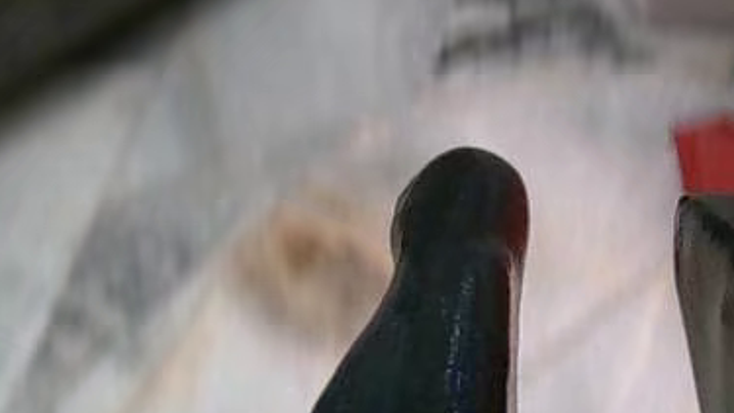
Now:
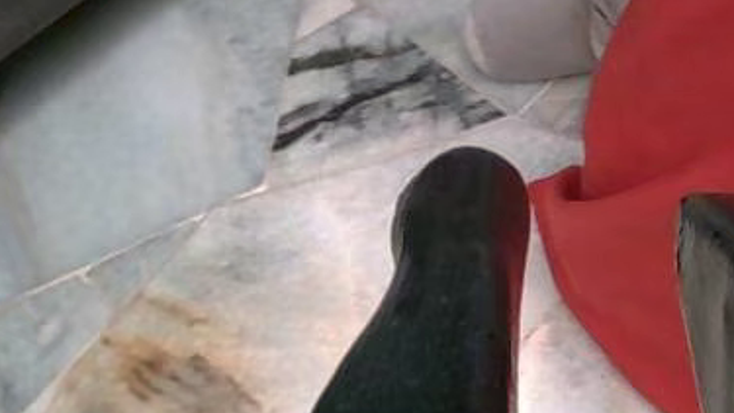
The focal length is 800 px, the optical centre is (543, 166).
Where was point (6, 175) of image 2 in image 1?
[196, 64]
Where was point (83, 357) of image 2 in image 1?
[249, 232]
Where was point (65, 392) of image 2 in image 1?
[232, 261]
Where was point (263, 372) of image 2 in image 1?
hidden
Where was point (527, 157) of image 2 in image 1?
[676, 100]
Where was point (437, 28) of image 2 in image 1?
out of view
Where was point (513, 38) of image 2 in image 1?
out of view
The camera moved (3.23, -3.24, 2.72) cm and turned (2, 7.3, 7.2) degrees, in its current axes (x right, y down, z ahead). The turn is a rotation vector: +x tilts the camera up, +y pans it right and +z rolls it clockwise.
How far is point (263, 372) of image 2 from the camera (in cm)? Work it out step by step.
In image 1: hidden, so can't triangulate
Depth ≈ 59.4 cm
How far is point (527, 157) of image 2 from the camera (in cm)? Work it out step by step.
In image 1: (676, 100)
Lens distortion: small
Corrected for the turn = (676, 100) rotated by (-2, -7.3, -7.2) degrees = (566, 119)
Parallax in x = 566 - 527 = 39 px
Pixels from centre = 566 - 543 = 23 px
Depth = (focal length · move right - pixels from centre · move ahead) / parallax = (800 · 3.23 - 23 · 2.72) / 39 = (2584 - 62.56) / 39 = 2521.44 / 39 = 64.7 cm
